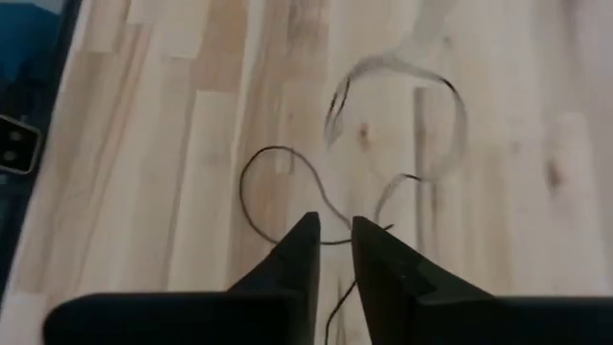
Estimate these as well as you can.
I want to know how far pixel 592,26 is from the camera.
34.0 cm.
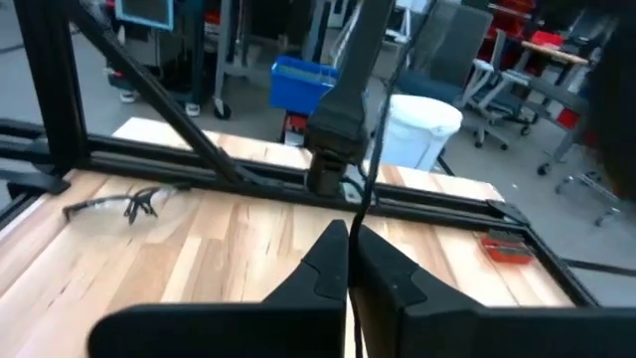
I want to know how far pixel 412,272 is from the camera.
7.0 cm.
